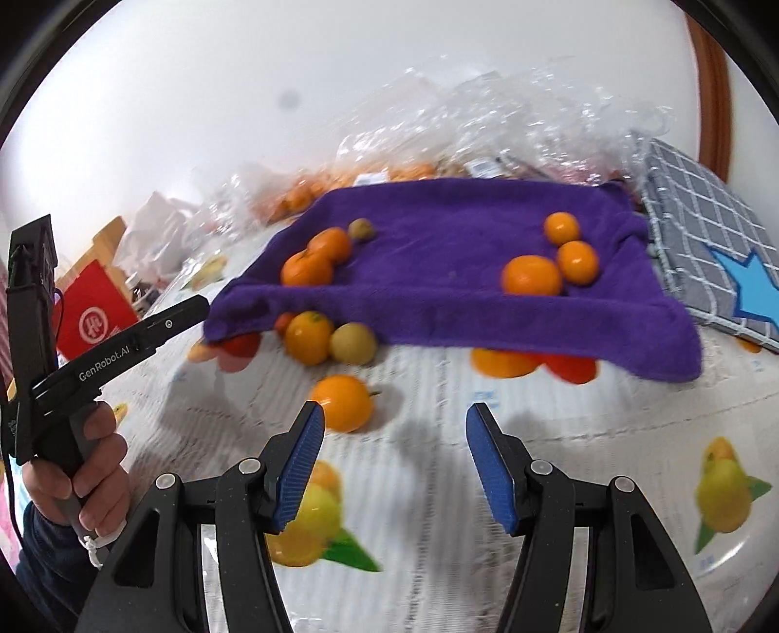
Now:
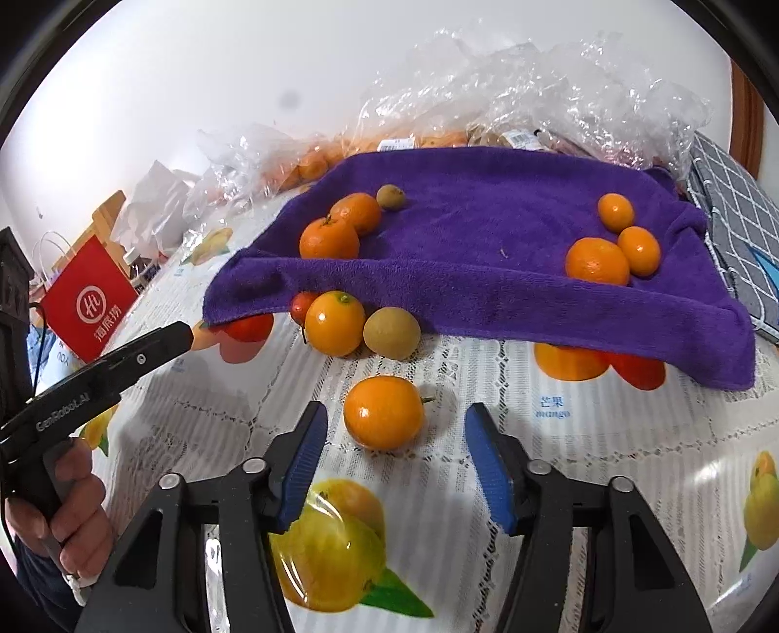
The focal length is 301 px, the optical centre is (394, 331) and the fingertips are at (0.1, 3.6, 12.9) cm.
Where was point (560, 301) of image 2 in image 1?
[490, 312]
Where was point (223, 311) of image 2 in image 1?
[220, 330]
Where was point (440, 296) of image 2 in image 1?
[392, 313]
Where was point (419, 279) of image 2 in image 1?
[375, 300]
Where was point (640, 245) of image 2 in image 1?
[577, 257]
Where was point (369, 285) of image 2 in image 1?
[334, 306]
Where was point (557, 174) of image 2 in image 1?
[512, 198]
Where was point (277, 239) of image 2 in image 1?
[263, 270]
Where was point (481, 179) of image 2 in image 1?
[443, 208]
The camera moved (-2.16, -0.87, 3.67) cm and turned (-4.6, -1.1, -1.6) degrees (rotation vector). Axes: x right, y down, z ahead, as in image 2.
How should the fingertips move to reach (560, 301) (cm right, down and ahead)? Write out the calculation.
In image 1: (490, 312)
Lens distortion: too large to triangulate
Depth: about 12.3 cm
Right of the camera: about 7.6 cm
Down from the camera: about -1.4 cm
From the fingertips = (right, down, depth) - fingertips = (7.6, -1.4, 12.3) - (0.1, 3.6, 12.9) = (7.5, -5.0, -0.6) cm
Between the fingers? no
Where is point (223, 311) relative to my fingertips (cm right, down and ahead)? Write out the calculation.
In image 1: (220, 330)
Lens distortion: too large to triangulate
Depth: about 20.0 cm
Right of the camera: about -12.9 cm
Down from the camera: about -1.5 cm
From the fingertips = (right, down, depth) - fingertips = (-12.9, -1.5, 20.0) - (0.1, 3.6, 12.9) = (-13.0, -5.1, 7.1) cm
Between the fingers? no
